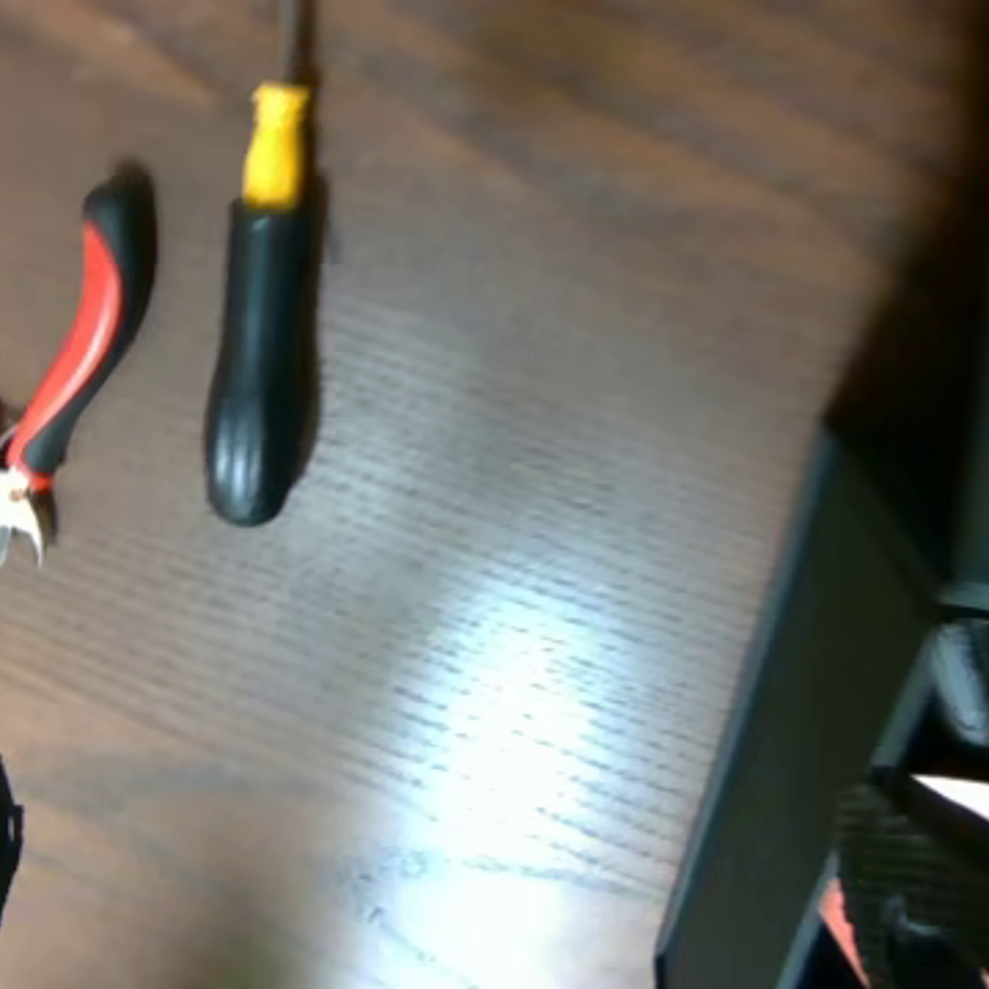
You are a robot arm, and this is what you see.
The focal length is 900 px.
Question: If you push the red-and-black tool handle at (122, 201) sideways from its left side, as seen from the camera, does it move away from the gripper or toward the gripper?
A. toward the gripper B. away from the gripper
Answer: A.

Question: Which half of the picture would contain the red-and-black tool handle, left or right, after a flip that keeps the top and bottom edges where they are?
A. right B. left
Answer: A.

